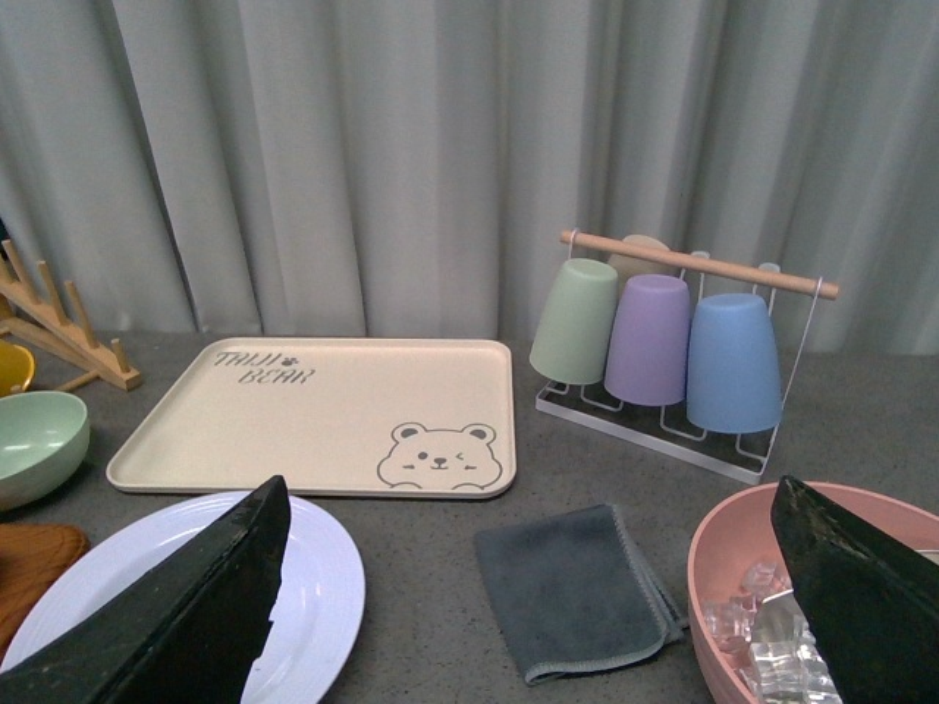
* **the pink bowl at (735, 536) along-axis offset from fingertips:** 20 cm
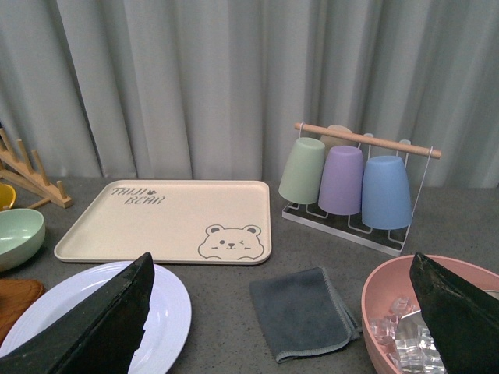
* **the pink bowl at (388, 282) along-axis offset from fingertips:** 21 cm
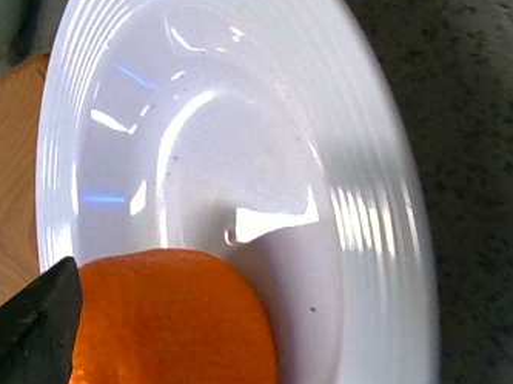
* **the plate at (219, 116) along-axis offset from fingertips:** 12 cm
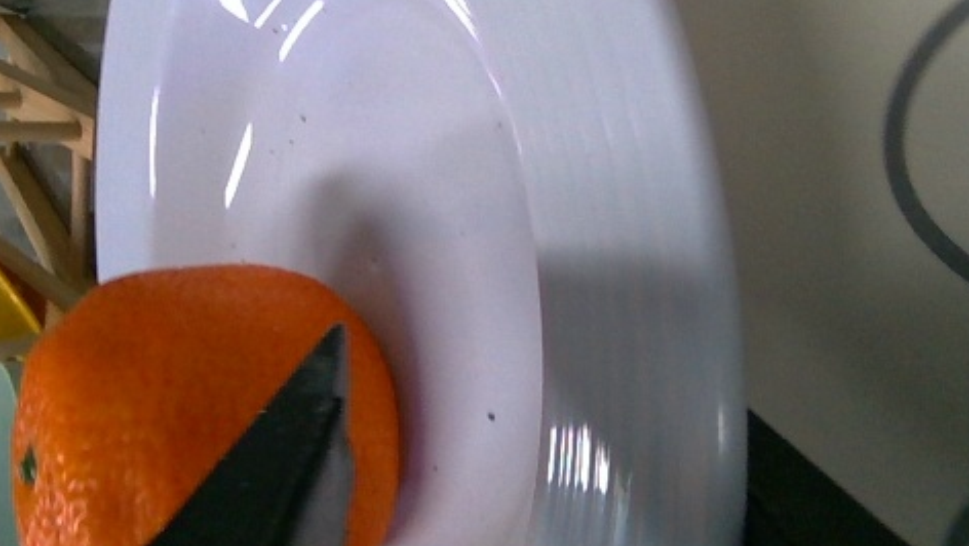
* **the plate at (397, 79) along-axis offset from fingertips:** 8 cm
